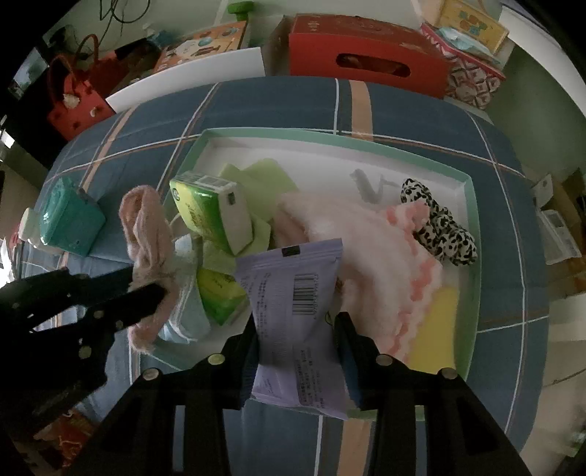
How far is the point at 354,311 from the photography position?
128mm

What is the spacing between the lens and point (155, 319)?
11.5cm

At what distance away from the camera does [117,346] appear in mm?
178

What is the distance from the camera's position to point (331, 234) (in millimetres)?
130

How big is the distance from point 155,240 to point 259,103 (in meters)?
0.25

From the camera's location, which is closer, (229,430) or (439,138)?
(229,430)

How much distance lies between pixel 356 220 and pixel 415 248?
42 mm

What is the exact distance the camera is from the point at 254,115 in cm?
24.3

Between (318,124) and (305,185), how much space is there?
94 mm

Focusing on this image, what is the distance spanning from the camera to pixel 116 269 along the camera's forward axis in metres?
0.20

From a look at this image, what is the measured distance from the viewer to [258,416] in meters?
0.16

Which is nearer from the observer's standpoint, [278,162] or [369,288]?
[369,288]

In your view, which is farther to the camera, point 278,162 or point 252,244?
point 278,162

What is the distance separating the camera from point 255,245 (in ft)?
0.50

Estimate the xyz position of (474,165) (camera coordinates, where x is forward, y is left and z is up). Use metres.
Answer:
(0.206, -0.230, 0.120)

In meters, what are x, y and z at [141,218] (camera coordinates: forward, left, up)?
(0.093, 0.078, 0.020)

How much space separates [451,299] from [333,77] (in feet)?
1.40

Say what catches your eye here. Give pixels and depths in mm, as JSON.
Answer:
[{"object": "leopard-print scrunchie", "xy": [439, 223], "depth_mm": 159}, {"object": "fluffy pink cloth", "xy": [366, 249], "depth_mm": 122}, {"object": "lilac packet", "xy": [293, 293], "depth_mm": 99}, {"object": "green tissue pack", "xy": [212, 212], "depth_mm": 123}]
